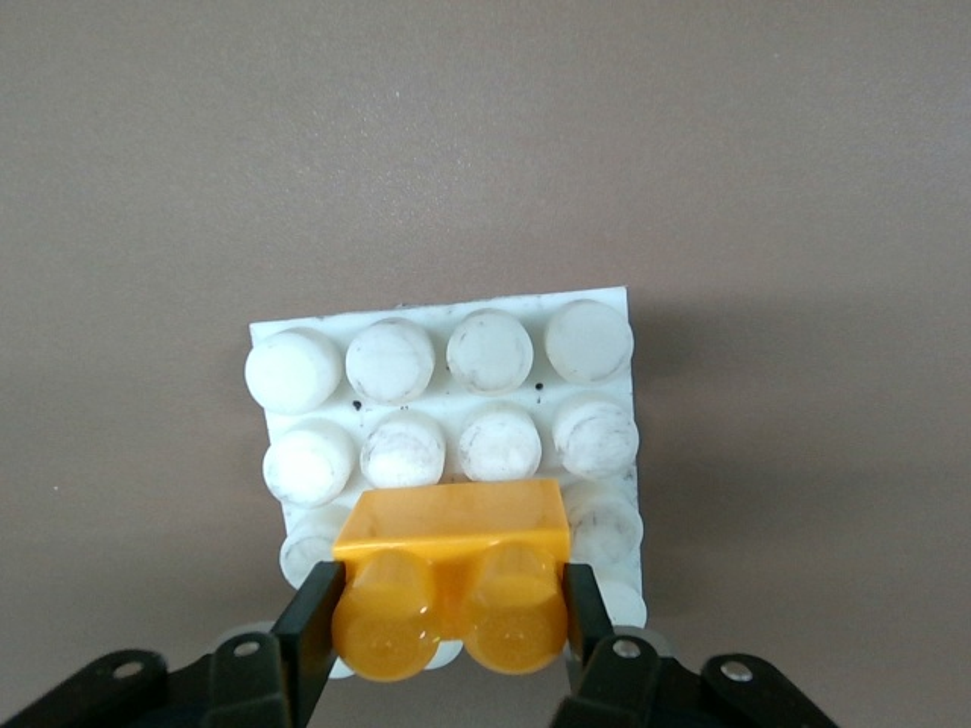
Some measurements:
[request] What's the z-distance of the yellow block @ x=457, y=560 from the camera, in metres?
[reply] 0.15 metres
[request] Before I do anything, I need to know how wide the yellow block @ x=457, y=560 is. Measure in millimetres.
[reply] 52 millimetres
